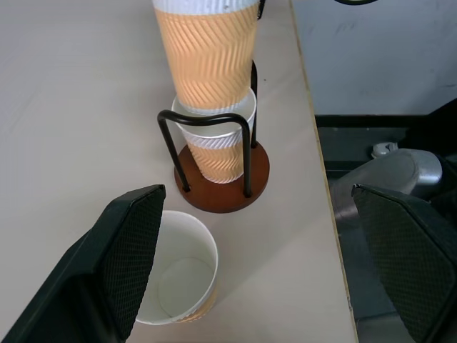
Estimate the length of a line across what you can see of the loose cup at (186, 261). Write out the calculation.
True span ≈ 6.5 cm
Edge pixels: (171, 323), (197, 218)
Span in the image = √((197 - 171)² + (323 - 218)²) = 108 px
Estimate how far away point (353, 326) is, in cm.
22.8
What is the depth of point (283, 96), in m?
0.354
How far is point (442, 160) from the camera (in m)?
0.380
